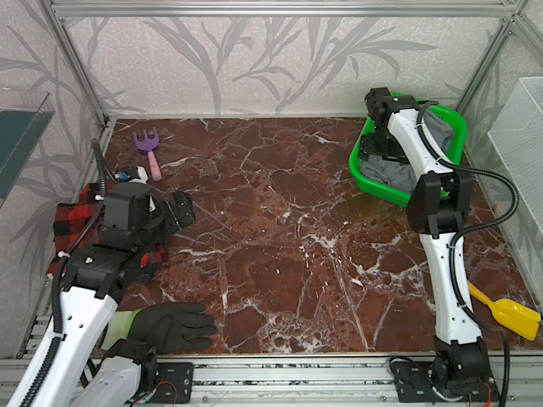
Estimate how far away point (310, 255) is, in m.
0.941
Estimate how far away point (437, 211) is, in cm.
69.8
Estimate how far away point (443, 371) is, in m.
0.673
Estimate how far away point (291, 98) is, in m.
1.247
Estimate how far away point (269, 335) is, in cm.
82.3
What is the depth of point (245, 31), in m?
1.055
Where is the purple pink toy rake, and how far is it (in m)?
(148, 143), 1.170 m
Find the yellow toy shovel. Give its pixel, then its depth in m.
(515, 317), 0.835 m
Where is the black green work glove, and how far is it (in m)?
(134, 333), 0.816 m
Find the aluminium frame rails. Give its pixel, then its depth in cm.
(248, 383), 76.7 cm
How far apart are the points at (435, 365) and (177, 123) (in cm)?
95.7
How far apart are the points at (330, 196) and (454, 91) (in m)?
0.566
